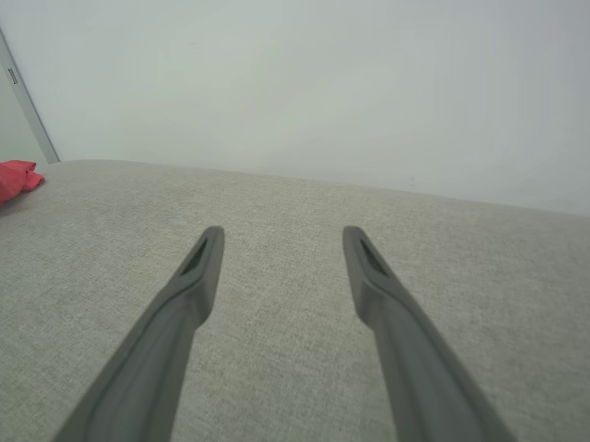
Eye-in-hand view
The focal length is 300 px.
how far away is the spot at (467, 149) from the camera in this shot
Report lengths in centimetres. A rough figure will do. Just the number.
43
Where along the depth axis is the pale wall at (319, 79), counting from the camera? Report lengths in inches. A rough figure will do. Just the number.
18
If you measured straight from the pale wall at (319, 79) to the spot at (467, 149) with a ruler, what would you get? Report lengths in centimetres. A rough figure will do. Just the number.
24
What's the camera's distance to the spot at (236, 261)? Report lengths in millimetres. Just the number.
221
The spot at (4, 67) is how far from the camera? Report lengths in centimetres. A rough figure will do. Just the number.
70
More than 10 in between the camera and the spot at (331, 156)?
yes
